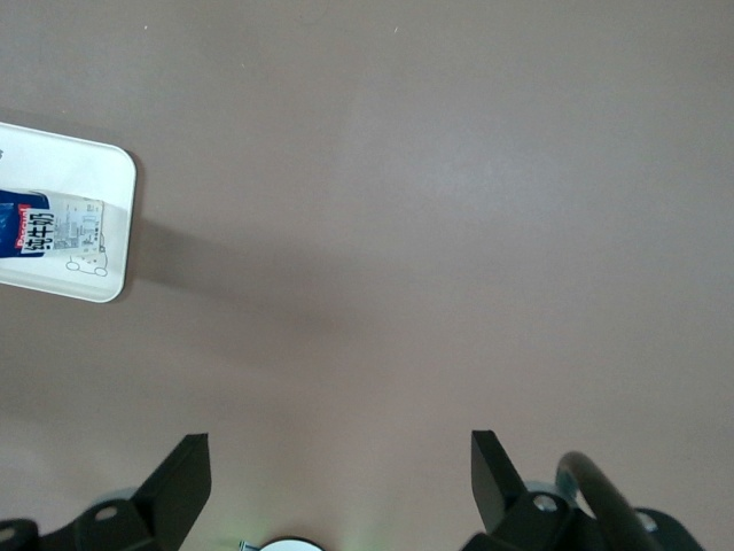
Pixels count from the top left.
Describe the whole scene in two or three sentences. A mostly bare, greyish-brown surface fills the view, with a white tray partly visible at the left edge holding a blue and white package with a red label. Two black gripper fingers reach in from the bottom corners, and part of a round white object shows at the bottom edge between them.
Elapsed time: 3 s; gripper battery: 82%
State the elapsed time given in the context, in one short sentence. The elapsed time is 3 s.
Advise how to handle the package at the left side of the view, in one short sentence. Grip it gently around its sides so it isn't crushed, and lift it clear of the rim around it.
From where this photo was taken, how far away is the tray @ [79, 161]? 60.4 cm.
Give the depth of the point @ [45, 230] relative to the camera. 50.2 cm.
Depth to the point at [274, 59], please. 58.0 cm.
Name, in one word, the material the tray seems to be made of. Plastic
